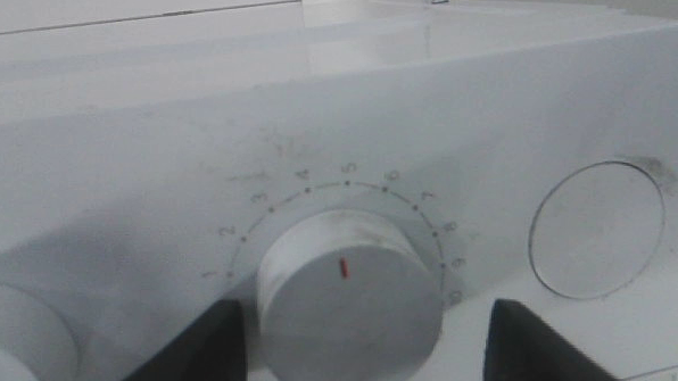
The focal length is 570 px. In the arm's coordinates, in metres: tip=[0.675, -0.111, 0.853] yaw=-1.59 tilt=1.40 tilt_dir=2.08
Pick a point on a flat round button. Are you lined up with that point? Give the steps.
Flat round button: at (594, 231)
Where the gripper would land, going straight down: (360, 343)
Gap right in the picture ≈ -0.016 m, ignoring height (the point only appears right of the landing spot because of the viewpoint)
Gap up in the picture ≈ 0.005 m
Picture right, in the arm's axes = (cos(yaw), sin(yaw)) = (cos(-1.59), sin(-1.59)) = (-0.019, -1.000)
Picture up, in the arm's axes = (-sin(yaw), cos(yaw)) = (1.000, -0.019)
Move = gap right * picture right + gap up * picture up = -0.016 * (-0.019, -1.000) + 0.005 * (1.000, -0.019) = (0.005, 0.016) m
Target = tip + move = (0.675, -0.111) + (0.005, 0.016) = (0.680, -0.095) m
Length of the move = sqrt(0.005^2 + 0.016^2) = 0.017 m
Lined up (within 0.02 m)? 0.017 < 0.02, so yes
